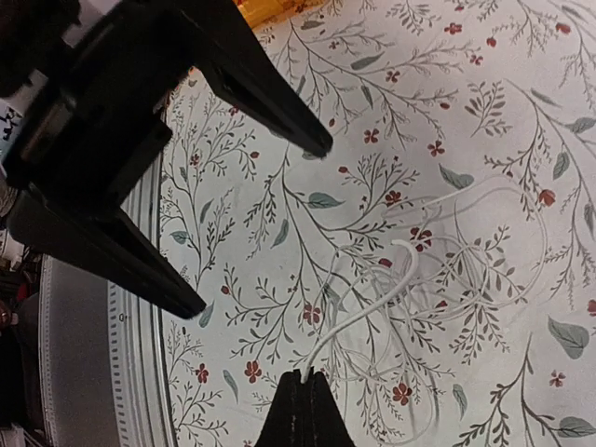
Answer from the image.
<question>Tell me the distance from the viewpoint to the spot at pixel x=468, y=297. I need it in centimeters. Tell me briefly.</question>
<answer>About 18cm.</answer>
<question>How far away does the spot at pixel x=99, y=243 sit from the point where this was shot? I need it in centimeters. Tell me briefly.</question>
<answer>Close to 10cm.</answer>
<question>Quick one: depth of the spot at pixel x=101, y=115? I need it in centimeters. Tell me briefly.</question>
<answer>The camera is 10cm from the spot at pixel x=101, y=115.</answer>
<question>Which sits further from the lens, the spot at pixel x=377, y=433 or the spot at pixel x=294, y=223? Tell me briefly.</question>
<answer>The farther one is the spot at pixel x=294, y=223.</answer>
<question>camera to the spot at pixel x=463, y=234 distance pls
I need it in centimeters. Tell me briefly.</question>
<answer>19cm.</answer>
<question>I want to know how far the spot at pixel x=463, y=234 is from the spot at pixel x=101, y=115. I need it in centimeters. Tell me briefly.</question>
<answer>~21cm</answer>
